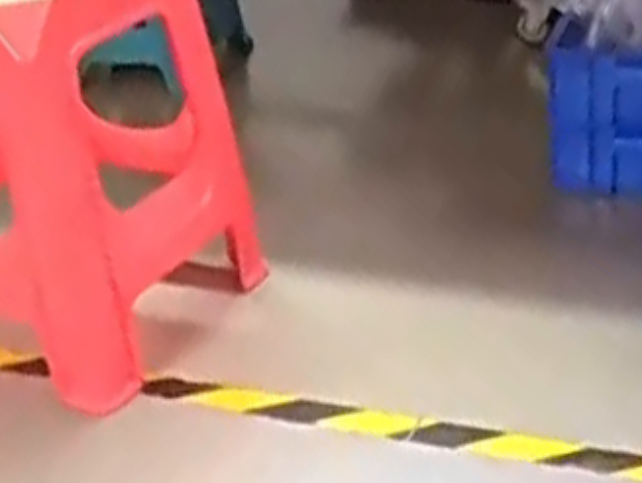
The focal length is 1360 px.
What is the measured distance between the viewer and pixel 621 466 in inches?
51.18

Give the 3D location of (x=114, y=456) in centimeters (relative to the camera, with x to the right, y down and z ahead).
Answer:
(-22.2, 23.2, 148.6)

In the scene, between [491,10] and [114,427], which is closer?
[114,427]

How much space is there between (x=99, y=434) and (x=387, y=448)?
0.336 m

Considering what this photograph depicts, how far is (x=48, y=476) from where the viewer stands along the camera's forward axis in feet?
5.022

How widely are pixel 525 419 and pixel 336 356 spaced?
22.9 centimetres

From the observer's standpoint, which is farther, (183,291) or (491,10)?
(491,10)

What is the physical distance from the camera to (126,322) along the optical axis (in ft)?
4.854

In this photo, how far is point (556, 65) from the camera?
1.692 m

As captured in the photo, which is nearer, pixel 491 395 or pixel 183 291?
pixel 491 395

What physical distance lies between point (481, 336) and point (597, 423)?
158 mm

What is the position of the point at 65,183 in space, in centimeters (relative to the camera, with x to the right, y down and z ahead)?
(-25.8, -5.9, 140.3)

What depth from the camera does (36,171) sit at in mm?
1398

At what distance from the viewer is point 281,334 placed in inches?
62.01

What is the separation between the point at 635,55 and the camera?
5.426 feet

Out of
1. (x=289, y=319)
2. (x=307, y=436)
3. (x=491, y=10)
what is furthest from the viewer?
(x=491, y=10)

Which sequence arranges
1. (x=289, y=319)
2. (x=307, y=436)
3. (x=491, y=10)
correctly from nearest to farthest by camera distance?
(x=307, y=436), (x=289, y=319), (x=491, y=10)

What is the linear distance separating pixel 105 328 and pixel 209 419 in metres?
0.151

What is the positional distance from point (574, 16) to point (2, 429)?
0.851m

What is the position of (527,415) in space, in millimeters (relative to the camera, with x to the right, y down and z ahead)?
(226, 190, 1473)

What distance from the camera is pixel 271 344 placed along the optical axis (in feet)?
5.170

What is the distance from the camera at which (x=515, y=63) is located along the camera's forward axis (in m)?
2.126

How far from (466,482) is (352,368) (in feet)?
0.818
